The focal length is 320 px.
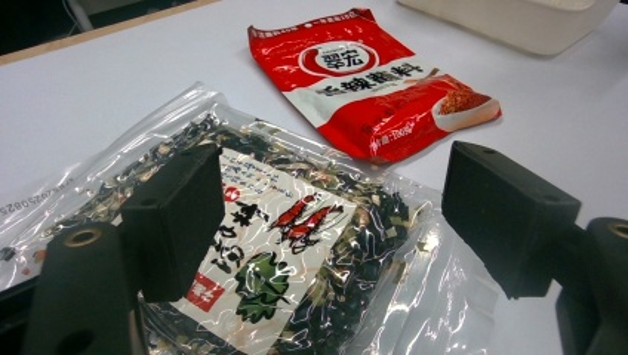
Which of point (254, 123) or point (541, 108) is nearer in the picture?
point (254, 123)

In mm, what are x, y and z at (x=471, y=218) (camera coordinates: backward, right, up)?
(-93, 47, -12)

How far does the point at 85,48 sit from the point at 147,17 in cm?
11.7

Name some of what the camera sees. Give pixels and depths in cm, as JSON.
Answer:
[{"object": "seaweed packet", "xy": [282, 244], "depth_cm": 17.3}]

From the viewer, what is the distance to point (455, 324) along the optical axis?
15.8 cm

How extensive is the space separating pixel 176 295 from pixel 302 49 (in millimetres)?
300

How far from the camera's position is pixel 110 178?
0.21 metres

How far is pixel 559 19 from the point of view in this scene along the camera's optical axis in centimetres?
30.0

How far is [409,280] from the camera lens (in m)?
0.17

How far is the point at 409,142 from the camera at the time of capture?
23.3 cm

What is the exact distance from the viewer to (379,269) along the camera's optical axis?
0.553ft

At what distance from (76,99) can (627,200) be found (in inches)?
17.13

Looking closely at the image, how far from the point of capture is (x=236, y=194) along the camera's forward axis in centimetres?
19.6

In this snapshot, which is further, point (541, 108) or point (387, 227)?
point (541, 108)

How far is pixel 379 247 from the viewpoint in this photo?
0.579 feet

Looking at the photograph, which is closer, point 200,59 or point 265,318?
point 265,318

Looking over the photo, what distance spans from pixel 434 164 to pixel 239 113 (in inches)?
6.10

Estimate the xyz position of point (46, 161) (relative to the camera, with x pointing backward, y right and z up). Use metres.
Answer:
(-0.233, -0.195, 0.011)
